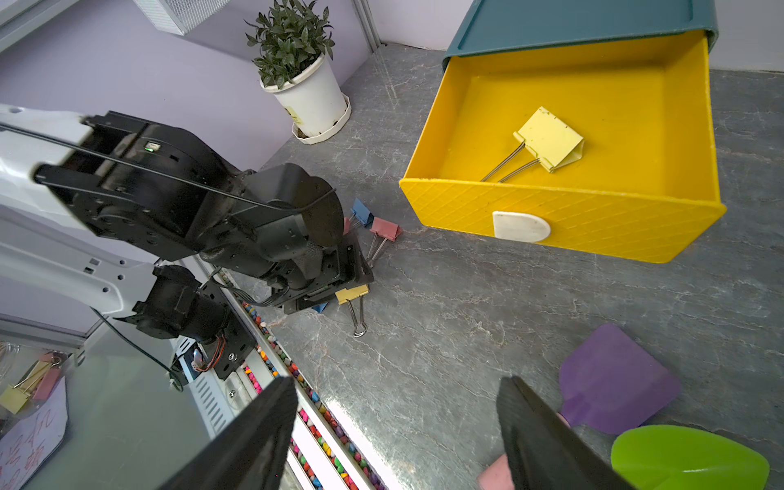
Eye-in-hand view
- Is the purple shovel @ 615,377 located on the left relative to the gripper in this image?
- no
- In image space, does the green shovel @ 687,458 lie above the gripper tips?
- no
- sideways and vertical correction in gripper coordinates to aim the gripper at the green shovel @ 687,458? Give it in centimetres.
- right by 24.7 cm, down by 17.1 cm
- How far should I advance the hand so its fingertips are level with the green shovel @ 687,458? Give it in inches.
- about 2.7 in
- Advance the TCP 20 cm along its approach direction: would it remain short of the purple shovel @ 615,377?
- no
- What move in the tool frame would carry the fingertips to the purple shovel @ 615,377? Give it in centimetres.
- right by 21.6 cm, down by 14.6 cm, forward by 12.3 cm
